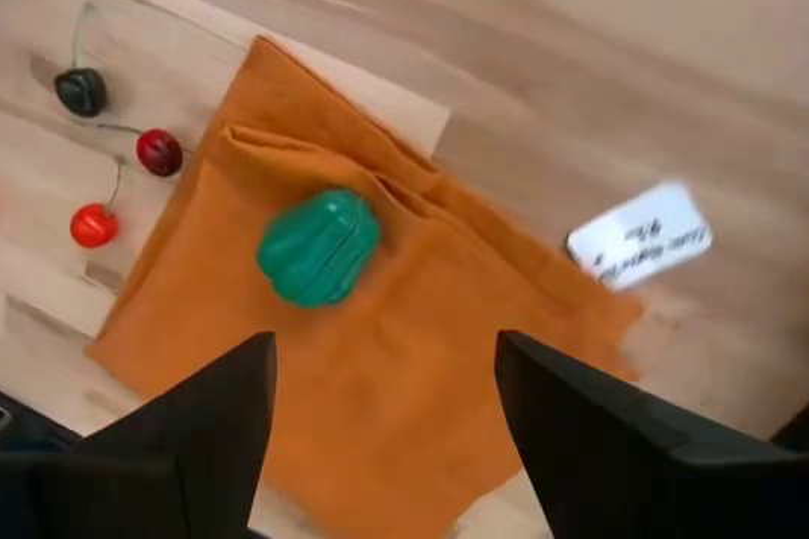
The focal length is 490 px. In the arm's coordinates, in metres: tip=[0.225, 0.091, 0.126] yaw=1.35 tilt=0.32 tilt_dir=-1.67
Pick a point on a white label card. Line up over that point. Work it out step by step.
White label card: at (640, 235)
Going straight down, the gripper lands at: (459, 202)
Offset right in the picture ≈ 0.078 m
Offset up in the picture ≈ -0.011 m
Picture right, in the arm's axes = (cos(yaw), sin(yaw)) = (cos(1.35), sin(1.35)) = (0.219, 0.976)
Picture up, in the arm's axes = (-sin(yaw), cos(yaw)) = (-0.976, 0.219)
Move = offset right · picture right + offset up · picture up = 0.078 · (0.219, 0.976) + (-0.011) · (-0.976, 0.219) = (0.028, 0.074) m
New position = tip + move = (0.225, 0.091) + (0.028, 0.074) = (0.253, 0.165) m
Distance to move = √(0.028² + 0.074²) = 0.079 m
Lined up already (within 0.02 m)? 0.079 ≥ 0.02, so no
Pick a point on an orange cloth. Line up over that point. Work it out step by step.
Orange cloth: at (367, 371)
Going straight down, the gripper lands at: (459, 202)
Offset right in the picture ≈ -0.041 m
Offset up in the picture ≈ -0.099 m
Picture right, in the arm's axes = (cos(yaw), sin(yaw)) = (cos(1.35), sin(1.35)) = (0.219, 0.976)
Picture up, in the arm's axes = (-sin(yaw), cos(yaw)) = (-0.976, 0.219)
Move = offset right · picture right + offset up · picture up = -0.041 · (0.219, 0.976) + (-0.099) · (-0.976, 0.219) = (0.088, -0.062) m
New position = tip + move = (0.225, 0.091) + (0.088, -0.062) = (0.313, 0.029) m
Distance to move = √(0.088² + (-0.062)²) = 0.108 m
Lined up already (within 0.02 m)? 0.108 ≥ 0.02, so no
